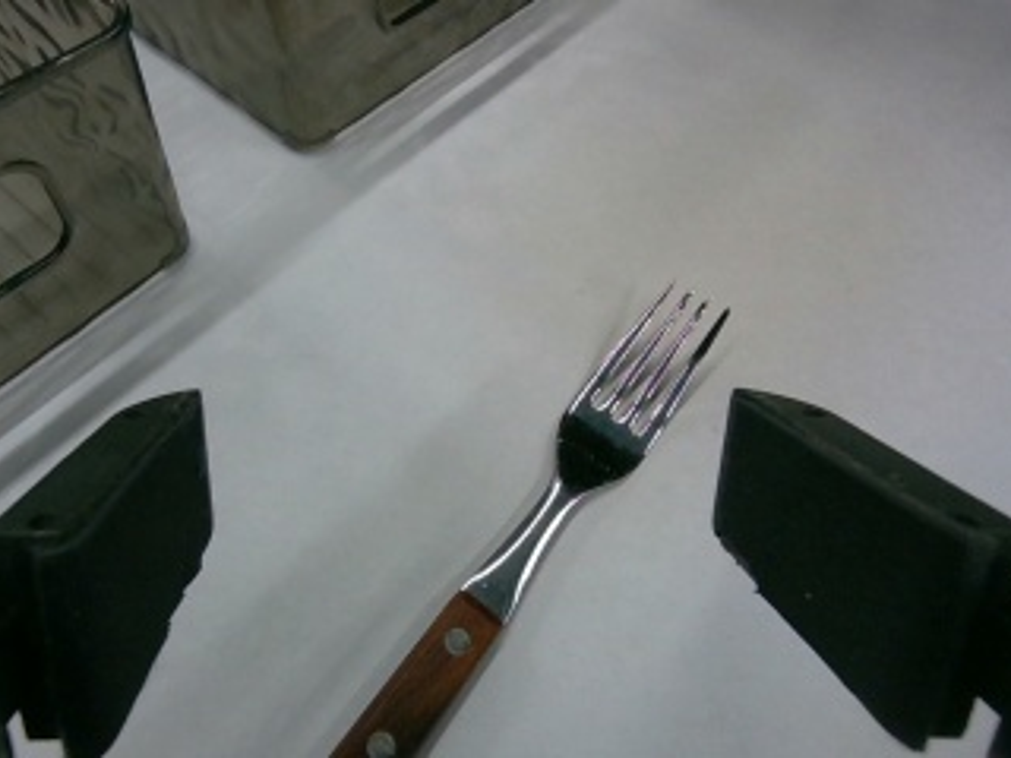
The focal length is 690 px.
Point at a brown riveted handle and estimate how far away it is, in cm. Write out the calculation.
Pixel: (447, 661)
Edges: (396, 672), (447, 710)
Size in pixels = sqrt((447 - 396)^2 + (710 - 672)^2) = 64 px
Physical size ≈ 1.3 cm
Distance = focal length * physical size / size in pixels = 690 * 1.3 / 64 = 14.0 cm
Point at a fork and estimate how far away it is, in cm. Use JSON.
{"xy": [620, 409], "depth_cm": 19.2}
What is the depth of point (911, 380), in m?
0.203
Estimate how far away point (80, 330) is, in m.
0.194
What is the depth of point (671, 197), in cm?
23.5
